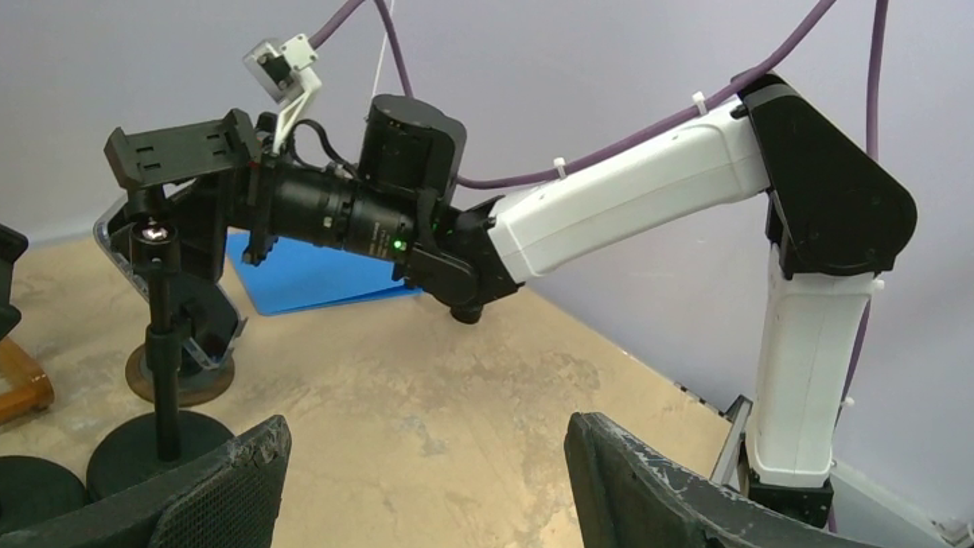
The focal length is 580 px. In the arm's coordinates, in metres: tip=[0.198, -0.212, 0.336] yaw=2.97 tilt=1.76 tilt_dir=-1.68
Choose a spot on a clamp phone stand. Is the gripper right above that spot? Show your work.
Clamp phone stand: at (7, 492)
Going straight down, the gripper lands: below the picture
Error right in the picture ≈ -0.236 m
Error up in the picture ≈ 0.148 m
Picture right, in the arm's axes = (cos(yaw), sin(yaw)) = (cos(2.97), sin(2.97)) = (-0.985, 0.171)
Picture up, in the arm's axes = (-sin(yaw), cos(yaw)) = (-0.171, -0.985)
Move = error right · picture right + error up · picture up = -0.236 · (-0.985, 0.171) + 0.148 · (-0.171, -0.985) = (0.207, -0.186) m
Target = tip + move = (0.198, -0.212) + (0.207, -0.186) = (0.405, -0.398) m
Distance to move = √(0.207² + (-0.186)²) = 0.278 m
Lined up (within 0.02 m)? 0.278 ≥ 0.02, so no
